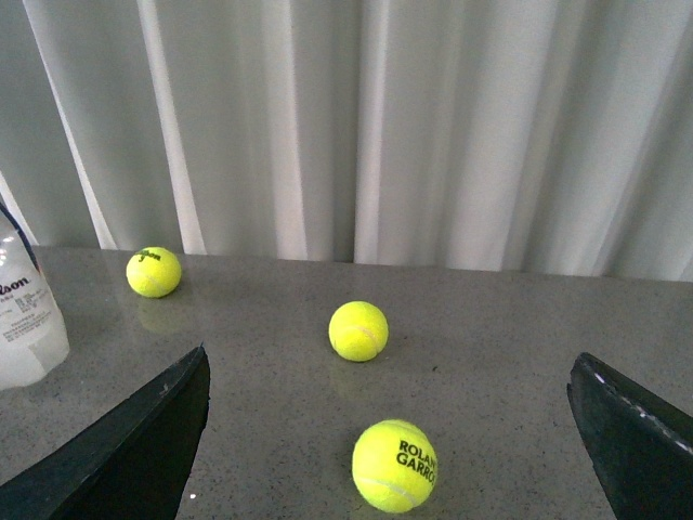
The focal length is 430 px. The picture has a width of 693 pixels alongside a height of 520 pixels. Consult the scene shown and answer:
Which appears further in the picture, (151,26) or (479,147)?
(479,147)

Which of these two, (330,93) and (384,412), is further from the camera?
(330,93)

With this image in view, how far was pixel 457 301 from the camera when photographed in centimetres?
61.6

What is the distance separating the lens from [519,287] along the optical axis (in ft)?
2.151

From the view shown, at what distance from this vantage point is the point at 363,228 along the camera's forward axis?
2.223ft

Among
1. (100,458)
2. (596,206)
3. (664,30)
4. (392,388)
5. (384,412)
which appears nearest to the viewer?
(100,458)

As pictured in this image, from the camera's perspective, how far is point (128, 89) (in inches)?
23.90

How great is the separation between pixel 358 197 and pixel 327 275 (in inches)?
5.10

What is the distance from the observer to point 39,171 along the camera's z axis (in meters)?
0.673

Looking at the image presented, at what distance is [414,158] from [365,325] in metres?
0.276

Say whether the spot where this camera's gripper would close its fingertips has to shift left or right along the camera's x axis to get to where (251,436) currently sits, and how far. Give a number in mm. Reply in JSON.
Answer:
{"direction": "left", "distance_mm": 98}

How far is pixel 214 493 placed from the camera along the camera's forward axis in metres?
0.355

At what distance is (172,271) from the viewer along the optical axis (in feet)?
1.960

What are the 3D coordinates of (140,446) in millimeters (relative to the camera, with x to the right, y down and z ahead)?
(-35, 31, 73)

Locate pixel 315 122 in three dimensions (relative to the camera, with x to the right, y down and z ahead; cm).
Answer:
(-4.3, -19.6, 59.3)

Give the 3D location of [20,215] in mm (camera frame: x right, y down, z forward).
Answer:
(-529, -81, 691)

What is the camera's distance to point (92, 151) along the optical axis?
0.624 m

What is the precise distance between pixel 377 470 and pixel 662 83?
563 millimetres

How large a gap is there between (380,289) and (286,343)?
17.9cm

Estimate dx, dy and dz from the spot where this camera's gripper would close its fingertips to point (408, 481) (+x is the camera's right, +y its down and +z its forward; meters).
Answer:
(0.037, 0.133, 0.208)

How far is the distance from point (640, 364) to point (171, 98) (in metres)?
0.678

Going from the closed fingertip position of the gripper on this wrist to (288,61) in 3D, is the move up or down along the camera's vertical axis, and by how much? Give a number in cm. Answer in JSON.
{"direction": "up", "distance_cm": 27.8}

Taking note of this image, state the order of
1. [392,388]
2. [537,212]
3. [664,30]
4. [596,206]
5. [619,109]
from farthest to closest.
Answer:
1. [537,212]
2. [596,206]
3. [619,109]
4. [664,30]
5. [392,388]

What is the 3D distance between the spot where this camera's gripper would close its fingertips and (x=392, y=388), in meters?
0.383

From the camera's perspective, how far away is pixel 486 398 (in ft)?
1.498

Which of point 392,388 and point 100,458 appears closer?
point 100,458

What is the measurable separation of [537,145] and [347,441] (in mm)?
476
